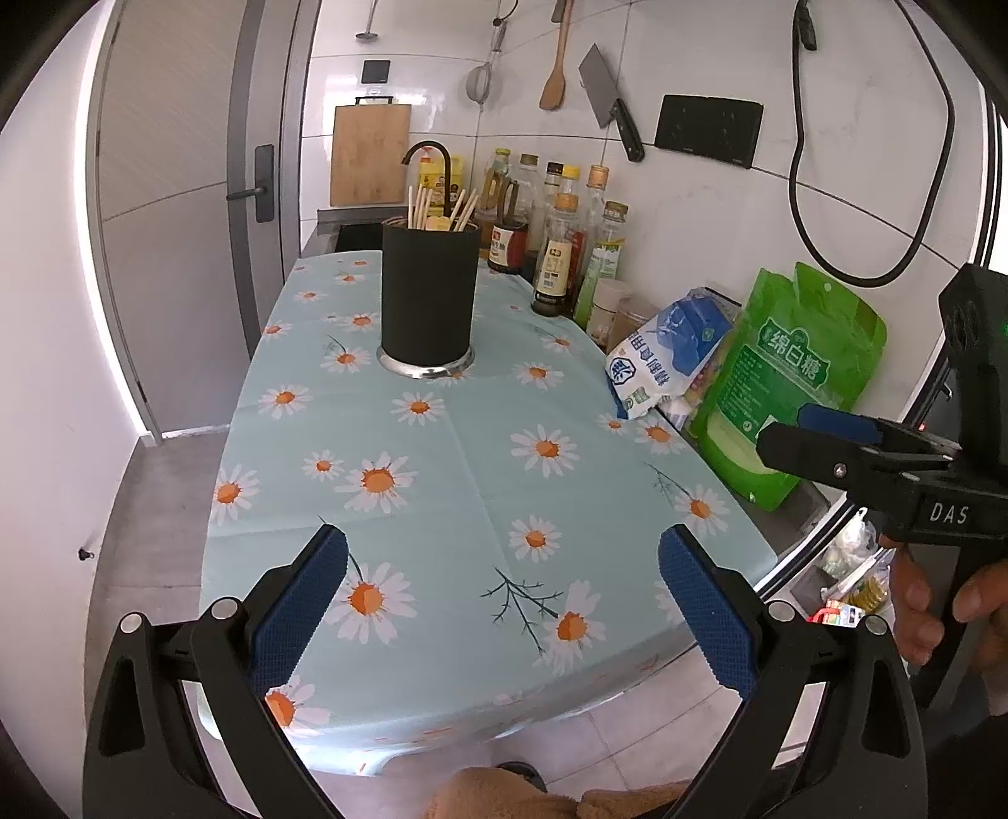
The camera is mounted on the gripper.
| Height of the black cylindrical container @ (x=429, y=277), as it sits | 15.2cm |
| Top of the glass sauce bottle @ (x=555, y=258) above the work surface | 19.0cm |
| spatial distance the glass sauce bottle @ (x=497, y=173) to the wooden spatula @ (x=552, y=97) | 22.0cm |
